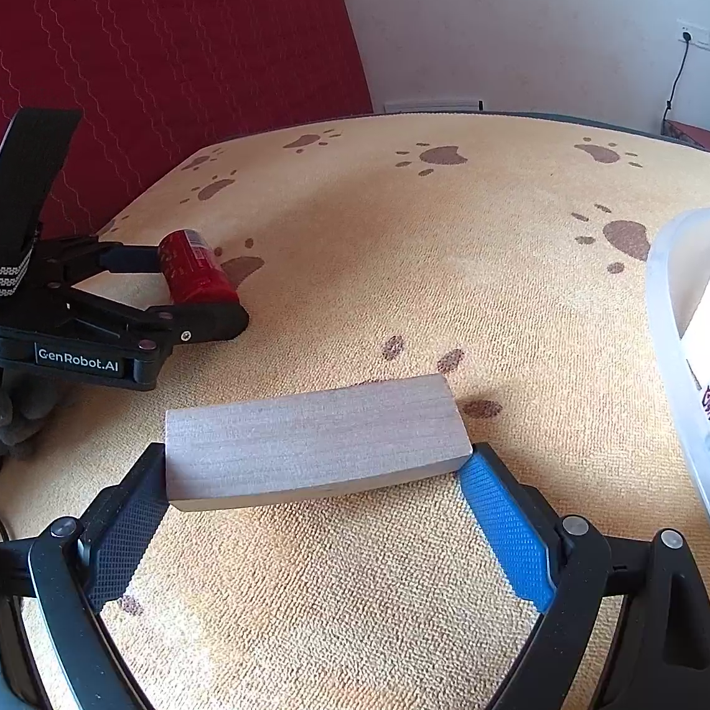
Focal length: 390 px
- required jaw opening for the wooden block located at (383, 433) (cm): 3.1
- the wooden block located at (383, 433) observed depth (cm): 10.8
